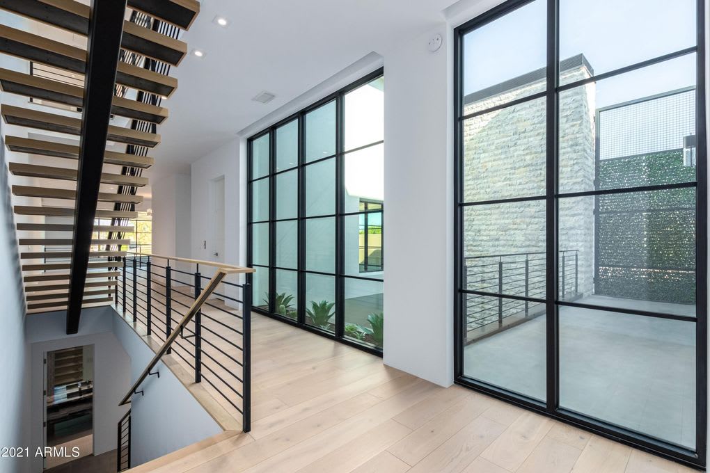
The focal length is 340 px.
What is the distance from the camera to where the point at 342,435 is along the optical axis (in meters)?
2.08

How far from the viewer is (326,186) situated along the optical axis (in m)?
4.19

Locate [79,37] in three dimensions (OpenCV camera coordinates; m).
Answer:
(-4.04, -2.92, 5.05)

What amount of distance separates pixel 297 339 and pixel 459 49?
10.9 feet

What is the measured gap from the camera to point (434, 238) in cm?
277

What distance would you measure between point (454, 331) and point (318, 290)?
1.98 meters

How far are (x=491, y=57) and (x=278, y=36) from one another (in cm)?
173

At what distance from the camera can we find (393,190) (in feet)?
10.2

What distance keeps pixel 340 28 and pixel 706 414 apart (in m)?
3.36

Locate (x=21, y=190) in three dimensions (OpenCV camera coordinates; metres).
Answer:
(-2.75, -0.38, 2.84)

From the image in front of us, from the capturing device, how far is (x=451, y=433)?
2090mm

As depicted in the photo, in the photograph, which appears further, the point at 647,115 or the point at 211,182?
the point at 211,182

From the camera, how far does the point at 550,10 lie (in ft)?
7.51

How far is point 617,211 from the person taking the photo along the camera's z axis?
6.68 ft

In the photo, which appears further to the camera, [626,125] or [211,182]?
[211,182]

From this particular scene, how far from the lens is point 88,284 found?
172 inches

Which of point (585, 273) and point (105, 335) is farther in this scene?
point (105, 335)

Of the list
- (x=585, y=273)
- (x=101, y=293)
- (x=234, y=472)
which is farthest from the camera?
(x=101, y=293)

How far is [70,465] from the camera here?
6.28 metres

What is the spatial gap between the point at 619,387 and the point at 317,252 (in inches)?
124

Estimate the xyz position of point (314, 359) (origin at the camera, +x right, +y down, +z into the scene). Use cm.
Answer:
(-40, 120, 336)

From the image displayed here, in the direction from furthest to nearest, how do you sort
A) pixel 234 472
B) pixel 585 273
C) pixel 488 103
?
pixel 488 103, pixel 585 273, pixel 234 472

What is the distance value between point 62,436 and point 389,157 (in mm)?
9174
